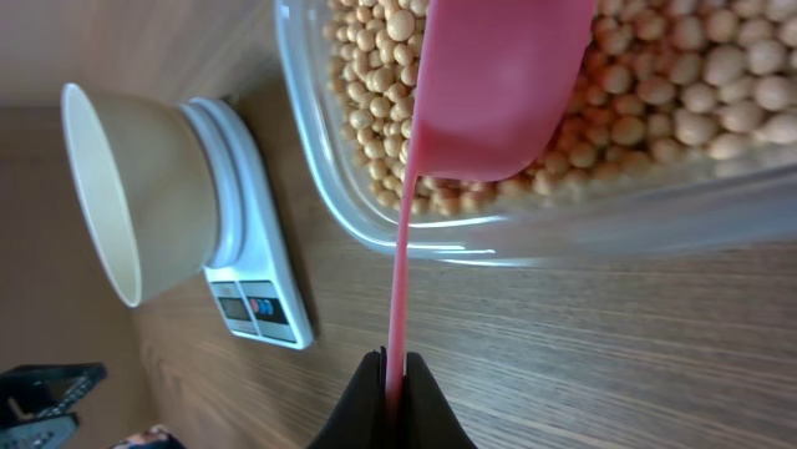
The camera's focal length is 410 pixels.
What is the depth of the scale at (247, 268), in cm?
34.0
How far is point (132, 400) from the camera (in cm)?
95.0
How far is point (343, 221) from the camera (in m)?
0.137
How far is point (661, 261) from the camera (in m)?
0.139
